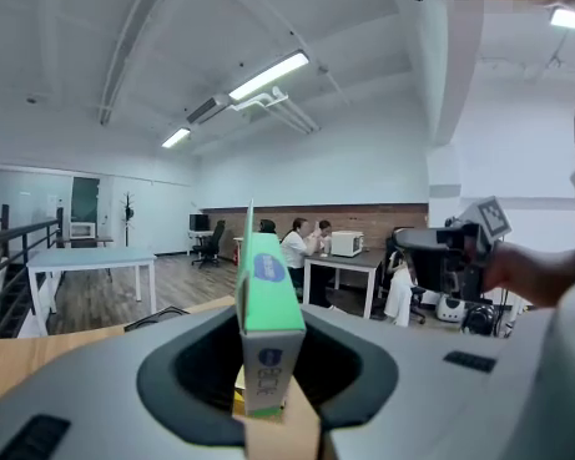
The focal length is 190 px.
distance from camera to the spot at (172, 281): 3.05 m
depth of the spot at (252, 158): 4.11 m
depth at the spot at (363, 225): 3.00 m
